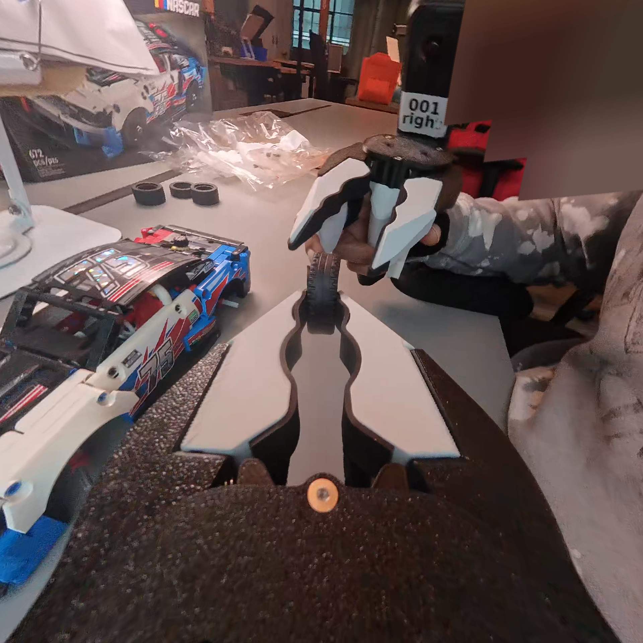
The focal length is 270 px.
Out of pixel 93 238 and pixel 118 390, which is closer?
pixel 118 390

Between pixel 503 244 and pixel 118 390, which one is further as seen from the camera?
pixel 503 244

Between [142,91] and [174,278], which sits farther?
[142,91]

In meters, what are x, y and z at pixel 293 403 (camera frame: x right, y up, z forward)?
(-0.008, -0.023, 0.075)

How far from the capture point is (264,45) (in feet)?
12.93

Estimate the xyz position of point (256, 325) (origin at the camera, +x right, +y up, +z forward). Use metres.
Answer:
(-0.026, -0.001, 0.106)

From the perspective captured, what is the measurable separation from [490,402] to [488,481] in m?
0.21

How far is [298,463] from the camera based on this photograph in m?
0.18

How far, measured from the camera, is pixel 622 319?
0.574 ft

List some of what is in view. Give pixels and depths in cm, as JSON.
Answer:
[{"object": "kit box", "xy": [104, 87], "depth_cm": 44.7}, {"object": "small black toy tyre", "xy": [323, 288], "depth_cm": 12.8}, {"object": "grey table", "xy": [435, 330], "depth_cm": 29.5}]

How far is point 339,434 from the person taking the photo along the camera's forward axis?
0.20 metres

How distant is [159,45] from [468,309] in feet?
2.26

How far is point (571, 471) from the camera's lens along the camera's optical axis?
0.531 ft

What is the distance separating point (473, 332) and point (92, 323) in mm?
373

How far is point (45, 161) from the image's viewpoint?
0.43 m

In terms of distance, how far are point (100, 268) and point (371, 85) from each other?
2858 millimetres

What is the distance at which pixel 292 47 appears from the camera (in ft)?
14.12

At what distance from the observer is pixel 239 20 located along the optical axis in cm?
243.5
